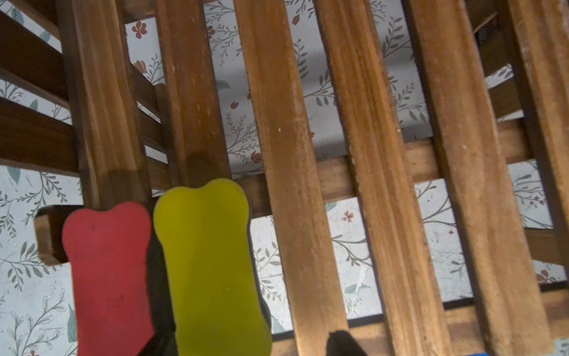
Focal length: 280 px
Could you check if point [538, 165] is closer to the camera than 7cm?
No

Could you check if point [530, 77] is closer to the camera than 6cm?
No

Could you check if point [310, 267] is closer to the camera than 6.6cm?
No

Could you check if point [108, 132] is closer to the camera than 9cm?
No

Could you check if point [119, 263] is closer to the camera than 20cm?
Yes

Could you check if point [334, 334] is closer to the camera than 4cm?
No

